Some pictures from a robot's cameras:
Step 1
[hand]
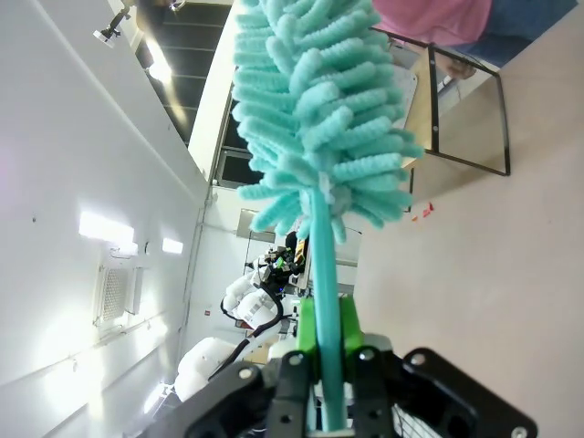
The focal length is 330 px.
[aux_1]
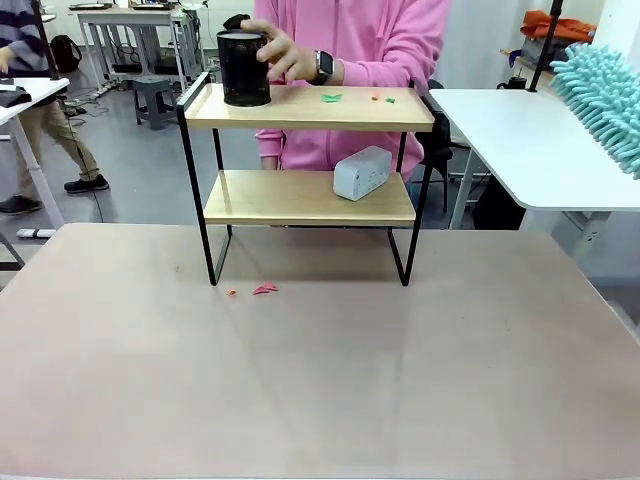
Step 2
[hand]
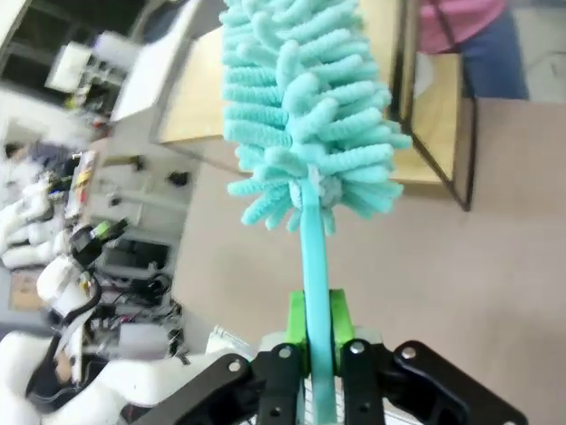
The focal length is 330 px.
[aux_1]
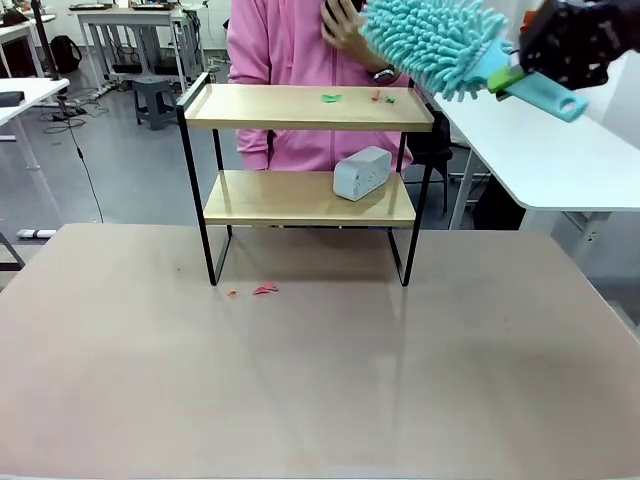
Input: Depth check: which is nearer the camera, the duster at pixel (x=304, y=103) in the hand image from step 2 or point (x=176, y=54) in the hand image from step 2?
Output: the duster at pixel (x=304, y=103) in the hand image from step 2
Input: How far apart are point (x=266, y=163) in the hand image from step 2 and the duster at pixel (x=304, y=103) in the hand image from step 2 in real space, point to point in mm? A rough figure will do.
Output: 29 mm
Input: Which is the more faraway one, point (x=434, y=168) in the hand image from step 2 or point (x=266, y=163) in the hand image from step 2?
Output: point (x=434, y=168) in the hand image from step 2
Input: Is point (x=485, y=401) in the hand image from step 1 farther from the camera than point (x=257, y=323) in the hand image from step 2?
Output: no
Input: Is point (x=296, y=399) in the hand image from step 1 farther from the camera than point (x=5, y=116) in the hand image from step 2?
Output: no
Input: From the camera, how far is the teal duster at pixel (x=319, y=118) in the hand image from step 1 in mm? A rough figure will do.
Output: 126 mm
